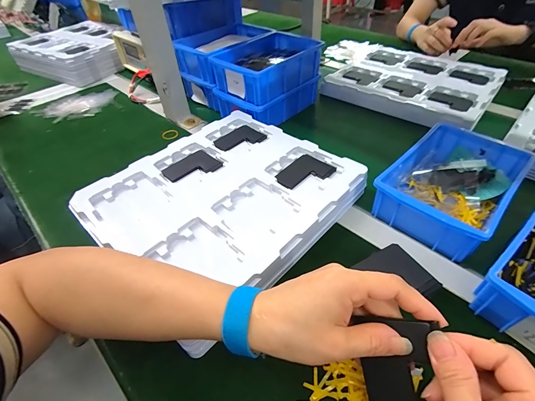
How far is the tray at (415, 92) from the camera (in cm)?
66.8
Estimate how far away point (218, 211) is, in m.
0.390
